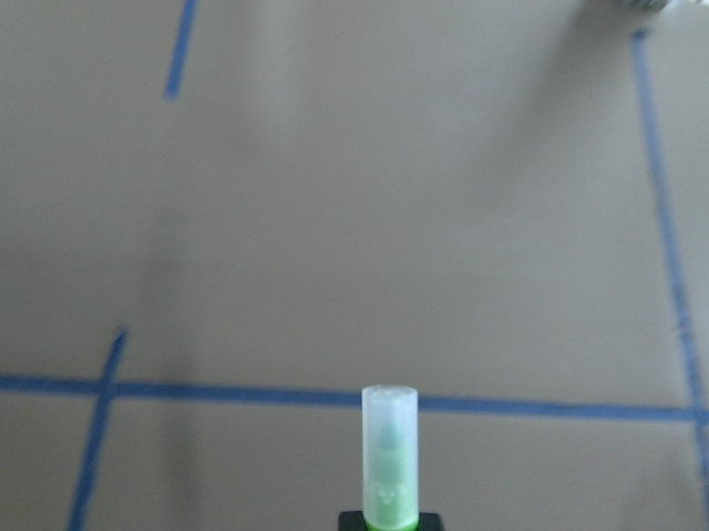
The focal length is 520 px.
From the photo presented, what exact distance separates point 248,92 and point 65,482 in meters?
0.26

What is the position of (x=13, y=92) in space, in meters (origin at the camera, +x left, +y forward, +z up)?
(0.217, 0.326, 0.112)

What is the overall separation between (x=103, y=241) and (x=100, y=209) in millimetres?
21

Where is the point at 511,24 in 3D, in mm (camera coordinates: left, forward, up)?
(-118, 389, 185)

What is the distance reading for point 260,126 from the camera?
0.34 meters

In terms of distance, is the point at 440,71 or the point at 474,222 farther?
the point at 440,71

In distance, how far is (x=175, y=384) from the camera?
0.29m

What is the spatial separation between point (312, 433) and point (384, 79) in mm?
242

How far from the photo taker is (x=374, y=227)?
0.33 m

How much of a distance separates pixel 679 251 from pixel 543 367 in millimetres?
134

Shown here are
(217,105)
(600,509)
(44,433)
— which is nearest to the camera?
(44,433)

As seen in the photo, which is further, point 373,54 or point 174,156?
point 373,54

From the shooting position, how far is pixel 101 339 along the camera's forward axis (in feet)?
0.96

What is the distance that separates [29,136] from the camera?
12.59 inches

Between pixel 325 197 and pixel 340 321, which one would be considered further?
pixel 325 197

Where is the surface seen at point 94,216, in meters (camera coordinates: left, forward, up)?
(0.157, 0.311, 0.032)

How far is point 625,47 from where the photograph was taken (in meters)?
0.40

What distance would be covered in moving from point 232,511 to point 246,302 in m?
0.11

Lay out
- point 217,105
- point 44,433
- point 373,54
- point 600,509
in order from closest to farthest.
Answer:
point 44,433 → point 600,509 → point 217,105 → point 373,54

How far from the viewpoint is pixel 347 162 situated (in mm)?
342

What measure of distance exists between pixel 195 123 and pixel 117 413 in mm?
184

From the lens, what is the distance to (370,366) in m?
0.31

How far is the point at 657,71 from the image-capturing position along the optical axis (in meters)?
0.40
